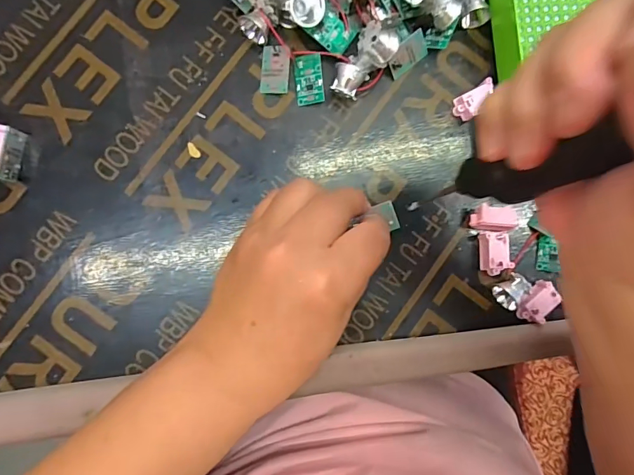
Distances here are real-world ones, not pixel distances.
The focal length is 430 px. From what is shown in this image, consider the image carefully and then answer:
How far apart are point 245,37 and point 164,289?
7.18 inches

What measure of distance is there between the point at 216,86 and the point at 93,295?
0.163 m

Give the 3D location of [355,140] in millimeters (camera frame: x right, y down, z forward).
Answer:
(27, -69, 305)

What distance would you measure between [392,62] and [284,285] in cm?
18.2

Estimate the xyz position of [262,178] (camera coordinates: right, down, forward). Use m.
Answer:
(-0.038, -0.041, 0.296)

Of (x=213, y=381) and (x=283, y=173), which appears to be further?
(x=283, y=173)

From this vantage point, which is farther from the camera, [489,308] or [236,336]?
[489,308]

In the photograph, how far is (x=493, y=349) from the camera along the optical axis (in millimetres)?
298

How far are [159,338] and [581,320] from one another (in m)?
0.247

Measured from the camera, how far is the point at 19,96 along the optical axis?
28.5 centimetres

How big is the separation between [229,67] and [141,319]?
7.12 inches

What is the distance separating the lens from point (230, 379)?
227 millimetres

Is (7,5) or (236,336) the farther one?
(7,5)

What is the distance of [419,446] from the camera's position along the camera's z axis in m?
0.280

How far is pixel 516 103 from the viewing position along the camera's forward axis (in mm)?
158

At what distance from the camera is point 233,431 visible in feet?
0.778

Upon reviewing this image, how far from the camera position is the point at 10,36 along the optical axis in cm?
28.6

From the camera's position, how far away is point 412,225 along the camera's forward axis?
1.000 feet

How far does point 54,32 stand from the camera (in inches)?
11.41

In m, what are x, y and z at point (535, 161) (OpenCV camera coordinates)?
(0.079, -0.028, 0.157)

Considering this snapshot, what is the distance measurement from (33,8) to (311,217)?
24.0cm
